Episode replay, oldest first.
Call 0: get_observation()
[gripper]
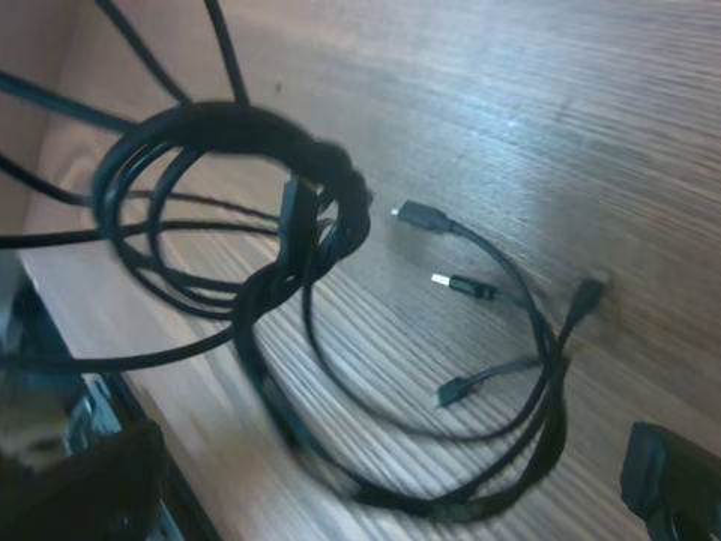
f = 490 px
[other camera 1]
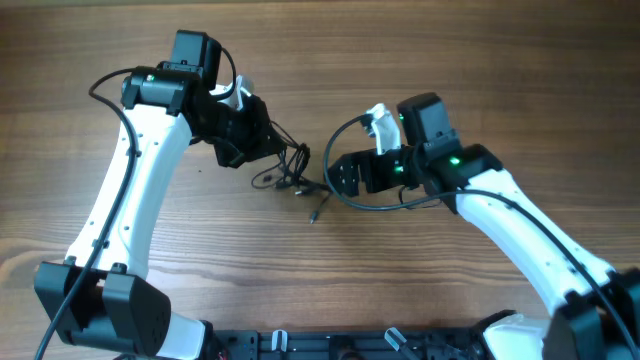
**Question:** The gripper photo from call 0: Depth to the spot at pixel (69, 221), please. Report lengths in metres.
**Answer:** 0.638 m

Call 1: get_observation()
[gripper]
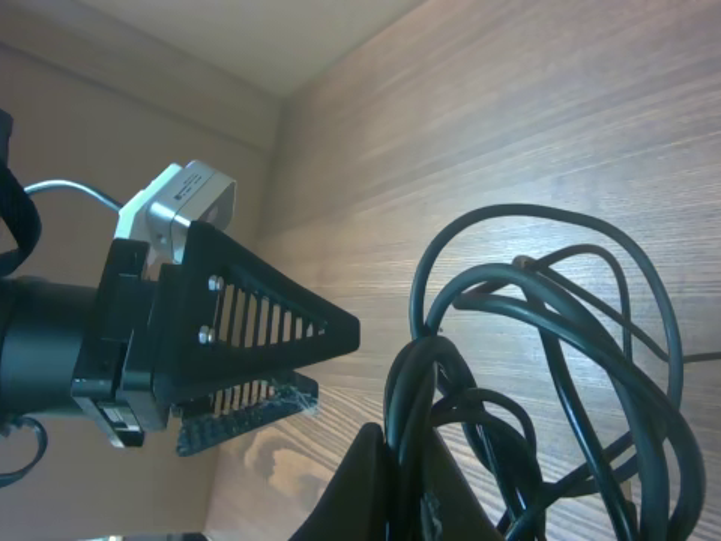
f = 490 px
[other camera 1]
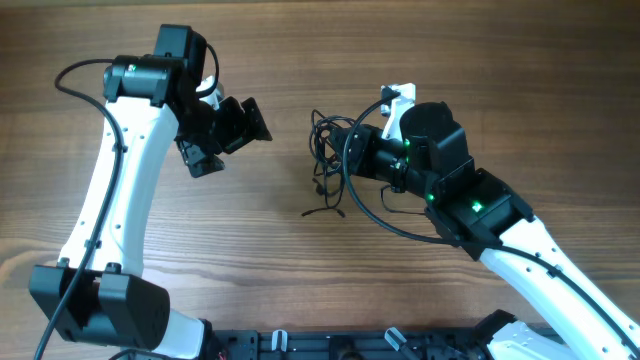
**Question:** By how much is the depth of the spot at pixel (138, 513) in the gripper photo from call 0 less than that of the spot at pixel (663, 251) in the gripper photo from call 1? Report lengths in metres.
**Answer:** 0.221 m

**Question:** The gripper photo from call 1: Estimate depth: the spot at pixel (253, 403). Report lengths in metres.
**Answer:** 0.273 m

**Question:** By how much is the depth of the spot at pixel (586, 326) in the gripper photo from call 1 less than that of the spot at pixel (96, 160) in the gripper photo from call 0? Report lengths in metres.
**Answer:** 0.484 m

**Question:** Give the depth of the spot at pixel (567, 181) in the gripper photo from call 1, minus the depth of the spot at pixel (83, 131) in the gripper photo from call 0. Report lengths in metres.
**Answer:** -0.244 m

